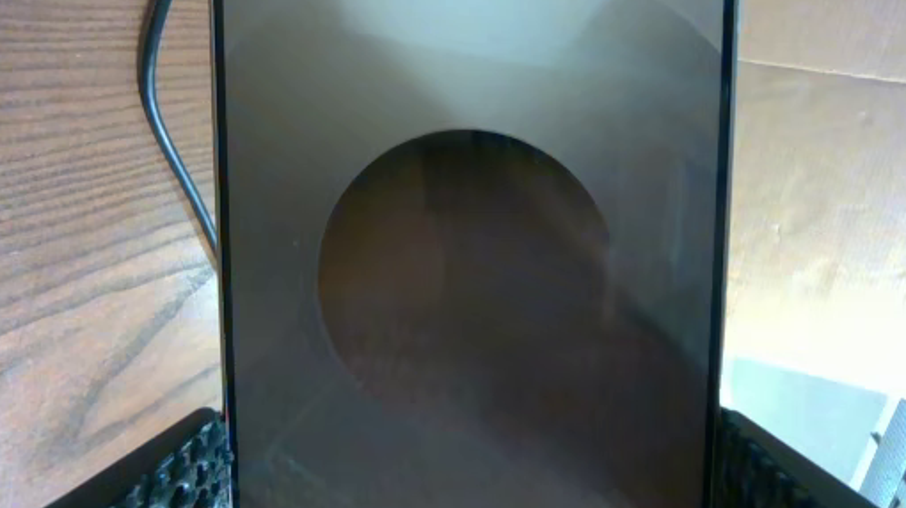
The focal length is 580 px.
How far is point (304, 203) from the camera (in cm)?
8.6
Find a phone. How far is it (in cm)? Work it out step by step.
Position in the image: (473, 79)
Endpoints: (219, 245), (725, 245)
Apparent size = 725 - 219 = 506 px
True size ≈ 7.5 cm
Depth = focal length * true size / apparent size = 580 * 7.5 / 506 = 8.6 cm
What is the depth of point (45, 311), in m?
0.203
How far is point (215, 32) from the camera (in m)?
0.083
